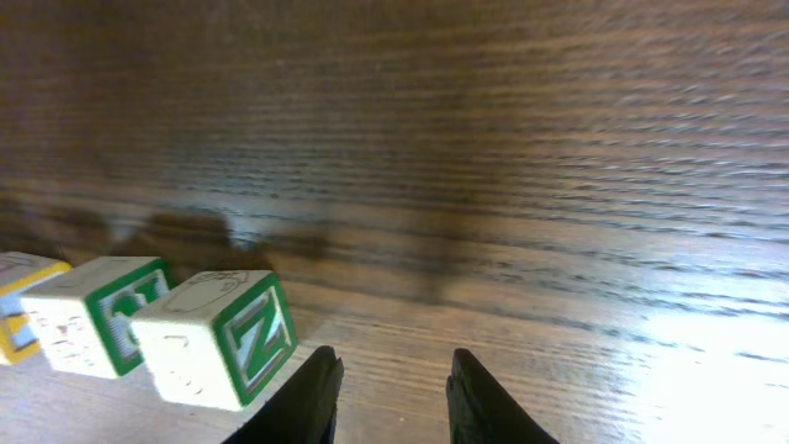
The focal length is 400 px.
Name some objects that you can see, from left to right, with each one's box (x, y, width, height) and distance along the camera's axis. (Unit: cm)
green white letter block: [21, 257, 149, 122]; 11.7 cm
green white letter block: [132, 271, 165, 140]; 10.2 cm

